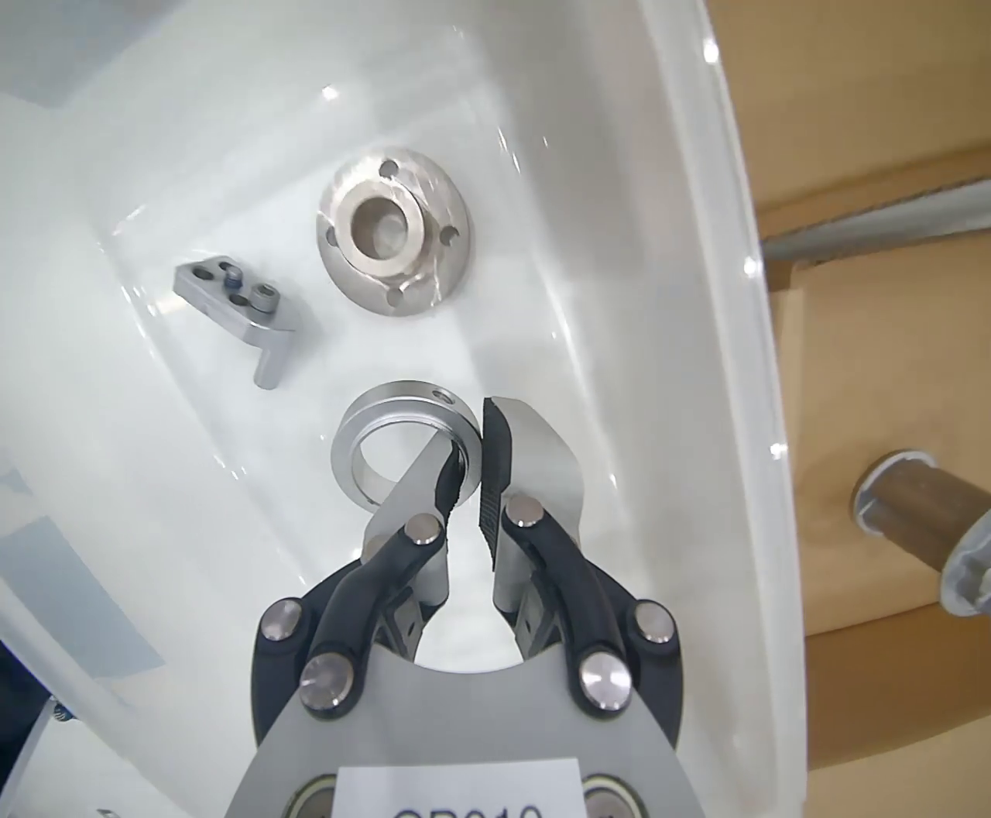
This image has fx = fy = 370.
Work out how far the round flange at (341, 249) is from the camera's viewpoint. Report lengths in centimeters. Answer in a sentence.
Looking through the camera, the round flange at (341, 249) is about 13.5 cm away.
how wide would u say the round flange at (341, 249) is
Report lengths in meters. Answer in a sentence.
Side to side, the width of the round flange at (341, 249) is about 0.059 m.
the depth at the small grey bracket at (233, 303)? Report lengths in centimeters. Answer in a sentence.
In this image, the depth of the small grey bracket at (233, 303) is roughly 13.7 cm.
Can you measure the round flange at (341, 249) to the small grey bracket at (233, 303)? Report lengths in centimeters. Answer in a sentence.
The round flange at (341, 249) and the small grey bracket at (233, 303) sit about 4.6 cm from each other.
